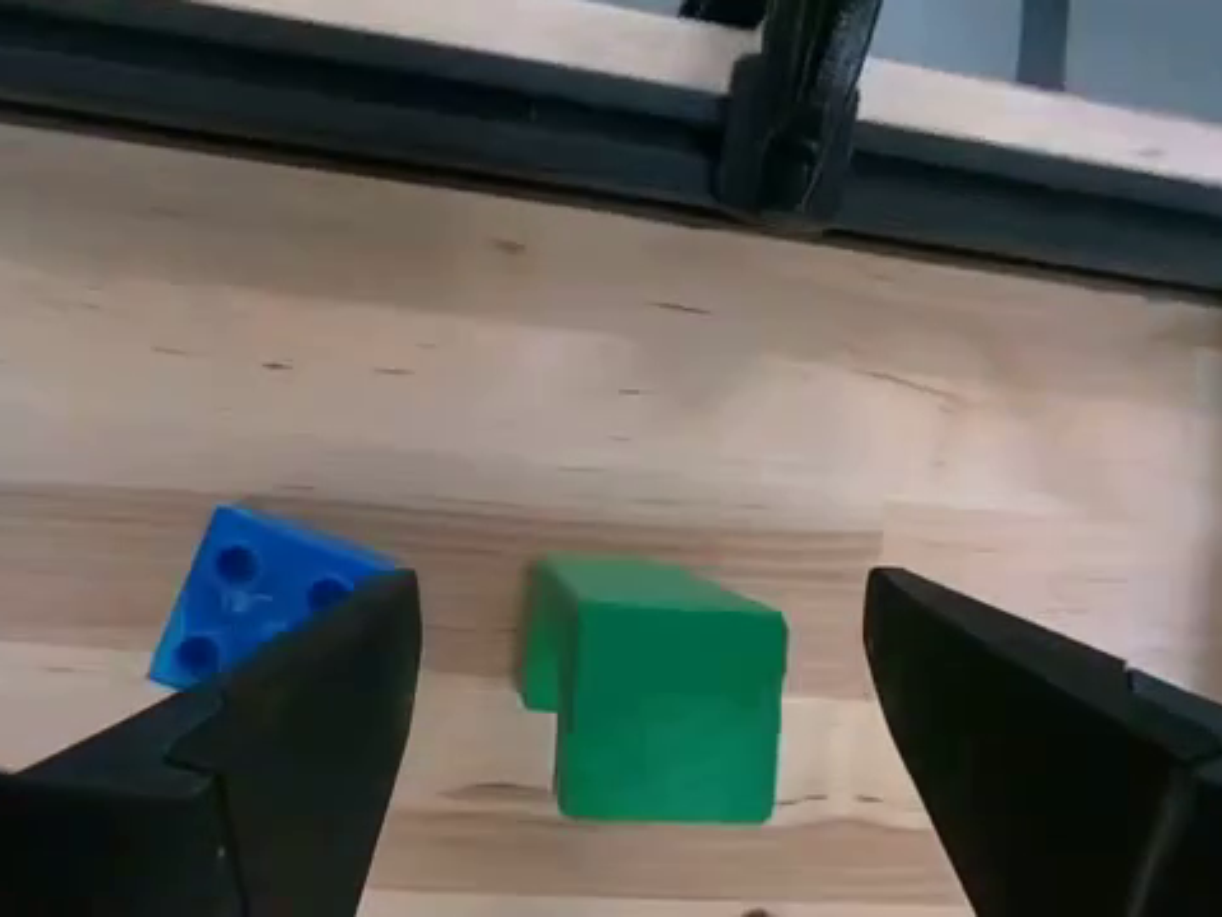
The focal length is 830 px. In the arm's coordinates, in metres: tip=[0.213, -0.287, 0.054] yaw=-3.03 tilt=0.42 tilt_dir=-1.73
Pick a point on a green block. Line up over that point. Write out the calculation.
Green block: at (653, 686)
Going straight down, the gripper lands at: (648, 598)
Gap right in the picture ≈ 0.001 m
Gap up in the picture ≈ -0.012 m
Picture right, in the arm's axes = (cos(yaw), sin(yaw)) = (cos(-3.03), sin(-3.03)) = (-0.994, -0.111)
Picture up, in the arm's axes = (-sin(yaw), cos(yaw)) = (0.111, -0.994)
Move = gap right × picture right + gap up × picture up = 0.001 × (-0.994, -0.111) + (-0.012) × (0.111, -0.994) = (-0.002, 0.012) m
Target = tip + move = (0.213, -0.287) + (-0.002, 0.012) = (0.211, -0.275) m
Distance to move = √((-0.002)² + 0.012²) = 0.012 m
Lined up before the move (within 0.02 m)? 0.012 < 0.02, so yes
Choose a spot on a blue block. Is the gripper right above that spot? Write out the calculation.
Blue block: at (253, 594)
Going straight down, the gripper lands at: (648, 598)
Gap right in the picture ≈ -0.061 m
Gap up in the picture ≈ -0.003 m
Picture right, in the arm's axes = (cos(yaw), sin(yaw)) = (cos(-3.03), sin(-3.03)) = (-0.994, -0.111)
Picture up, in the arm's axes = (-sin(yaw), cos(yaw)) = (0.111, -0.994)
Move = gap right × picture right + gap up × picture up = -0.061 × (-0.994, -0.111) + (-0.003) × (0.111, -0.994) = (0.060, 0.010) m
Target = tip + move = (0.213, -0.287) + (0.060, 0.010) = (0.273, -0.277) m
Distance to move = √(0.060² + 0.010²) = 0.061 m
Lined up (within 0.02 m)? 0.061 ≥ 0.02, so no
